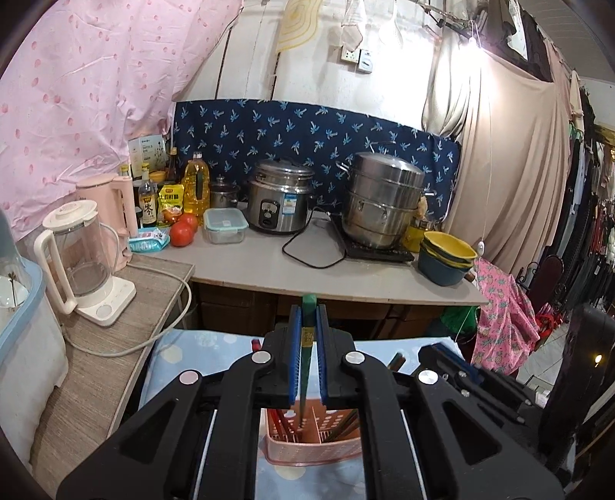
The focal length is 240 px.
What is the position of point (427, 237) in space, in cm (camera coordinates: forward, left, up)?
(80.0, -44.4, 4.3)

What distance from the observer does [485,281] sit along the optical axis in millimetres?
892

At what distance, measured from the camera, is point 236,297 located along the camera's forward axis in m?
0.768

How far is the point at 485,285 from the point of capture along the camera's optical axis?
88.0 centimetres

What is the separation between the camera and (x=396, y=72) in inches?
36.43

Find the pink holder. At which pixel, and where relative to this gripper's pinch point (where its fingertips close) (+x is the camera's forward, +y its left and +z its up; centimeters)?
(313, 448), offset (7.3, -0.7, -19.7)

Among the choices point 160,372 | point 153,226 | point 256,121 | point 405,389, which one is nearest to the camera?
point 405,389

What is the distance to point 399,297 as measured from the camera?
0.685 meters

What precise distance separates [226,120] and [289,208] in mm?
546

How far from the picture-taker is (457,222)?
1066mm

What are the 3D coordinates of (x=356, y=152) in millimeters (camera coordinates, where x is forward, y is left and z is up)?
(1025, -225, 454)

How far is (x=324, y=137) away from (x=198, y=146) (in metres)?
0.611

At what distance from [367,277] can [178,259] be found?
601mm

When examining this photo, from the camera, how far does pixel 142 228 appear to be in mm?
670

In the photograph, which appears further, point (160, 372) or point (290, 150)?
point (290, 150)

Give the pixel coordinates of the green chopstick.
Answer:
(308, 348)

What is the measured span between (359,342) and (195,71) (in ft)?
4.286

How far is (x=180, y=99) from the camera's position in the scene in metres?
0.909

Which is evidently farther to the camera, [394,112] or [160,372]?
[394,112]
